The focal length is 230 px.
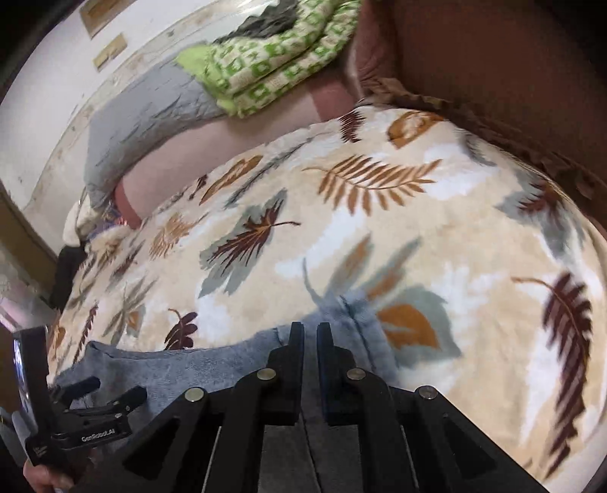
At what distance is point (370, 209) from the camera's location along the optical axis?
23.8 cm

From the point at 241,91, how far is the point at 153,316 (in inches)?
18.83

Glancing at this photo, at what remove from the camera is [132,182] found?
1.792ft

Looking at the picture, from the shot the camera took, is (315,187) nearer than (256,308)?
No

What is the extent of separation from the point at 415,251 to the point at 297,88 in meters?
0.535

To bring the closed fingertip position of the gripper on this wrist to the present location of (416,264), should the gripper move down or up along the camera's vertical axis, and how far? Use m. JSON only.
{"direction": "up", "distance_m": 0.039}

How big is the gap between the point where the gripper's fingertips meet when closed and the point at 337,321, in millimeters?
40

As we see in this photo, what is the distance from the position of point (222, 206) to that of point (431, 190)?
1.069ft

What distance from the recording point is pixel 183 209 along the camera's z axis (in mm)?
465

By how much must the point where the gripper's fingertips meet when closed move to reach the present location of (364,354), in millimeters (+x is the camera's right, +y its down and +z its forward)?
(35, 19, 11)

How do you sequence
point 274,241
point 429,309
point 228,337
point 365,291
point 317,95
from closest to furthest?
point 429,309
point 365,291
point 228,337
point 274,241
point 317,95

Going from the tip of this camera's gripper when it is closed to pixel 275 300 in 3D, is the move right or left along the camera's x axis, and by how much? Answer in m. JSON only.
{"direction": "left", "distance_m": 0.030}

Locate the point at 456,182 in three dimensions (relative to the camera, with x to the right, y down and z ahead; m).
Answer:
(0.172, -0.097, 0.215)

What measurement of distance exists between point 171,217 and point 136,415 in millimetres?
438

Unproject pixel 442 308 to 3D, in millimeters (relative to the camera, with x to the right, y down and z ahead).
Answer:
(94, 29, 141)

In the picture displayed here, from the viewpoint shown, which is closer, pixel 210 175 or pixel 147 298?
pixel 147 298

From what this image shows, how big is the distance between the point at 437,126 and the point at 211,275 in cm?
42.0

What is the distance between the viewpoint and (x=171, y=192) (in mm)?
581

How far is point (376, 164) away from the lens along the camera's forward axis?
0.950 ft

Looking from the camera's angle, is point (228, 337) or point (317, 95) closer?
point (228, 337)

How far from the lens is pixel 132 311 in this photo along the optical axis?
0.302 metres

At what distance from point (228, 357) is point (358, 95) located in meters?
0.664

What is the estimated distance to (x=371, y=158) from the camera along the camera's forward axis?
305 millimetres

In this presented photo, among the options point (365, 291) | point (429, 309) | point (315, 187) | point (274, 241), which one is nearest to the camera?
point (429, 309)

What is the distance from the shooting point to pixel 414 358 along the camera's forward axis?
129 mm

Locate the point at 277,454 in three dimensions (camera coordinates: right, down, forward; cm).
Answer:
(-1.9, 11.8, 11.2)

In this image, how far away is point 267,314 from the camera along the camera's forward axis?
20.1 cm
